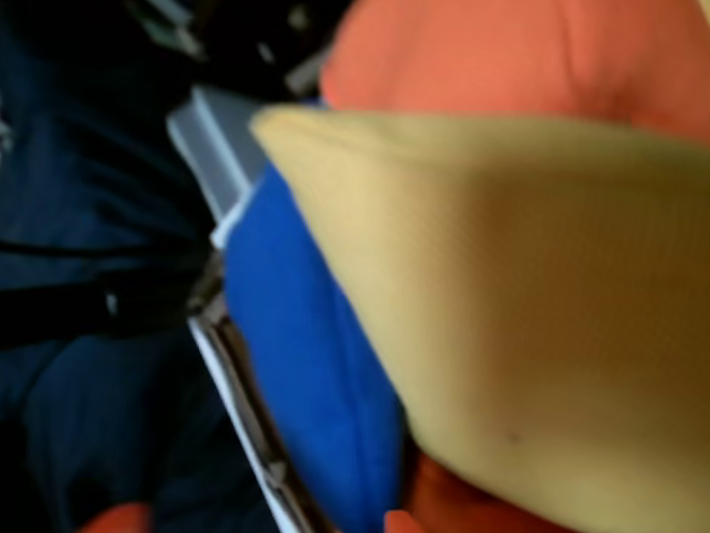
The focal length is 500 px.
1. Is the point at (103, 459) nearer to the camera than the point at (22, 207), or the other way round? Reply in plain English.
I'd say the point at (103, 459).
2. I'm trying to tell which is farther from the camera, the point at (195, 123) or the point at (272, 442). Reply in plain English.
Looks like the point at (195, 123).
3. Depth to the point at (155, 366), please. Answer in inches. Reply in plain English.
16.4 inches, roughly.
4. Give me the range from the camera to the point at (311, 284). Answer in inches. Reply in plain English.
It's 4.3 inches away.
